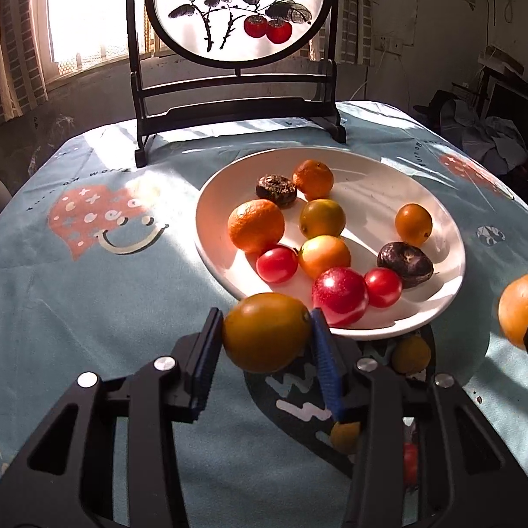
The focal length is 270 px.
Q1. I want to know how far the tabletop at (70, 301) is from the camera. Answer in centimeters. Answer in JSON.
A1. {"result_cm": 18.4}

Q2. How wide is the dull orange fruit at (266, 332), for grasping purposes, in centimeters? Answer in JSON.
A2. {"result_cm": 3.8}

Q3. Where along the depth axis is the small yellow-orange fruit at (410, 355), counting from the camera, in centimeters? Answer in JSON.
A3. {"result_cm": 14.7}

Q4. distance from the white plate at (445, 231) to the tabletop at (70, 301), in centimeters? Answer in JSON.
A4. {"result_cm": 36.0}

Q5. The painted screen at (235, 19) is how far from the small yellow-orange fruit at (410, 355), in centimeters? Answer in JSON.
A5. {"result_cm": 49.1}

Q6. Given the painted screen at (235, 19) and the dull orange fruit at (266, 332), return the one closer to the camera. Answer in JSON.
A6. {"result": "dull orange fruit"}

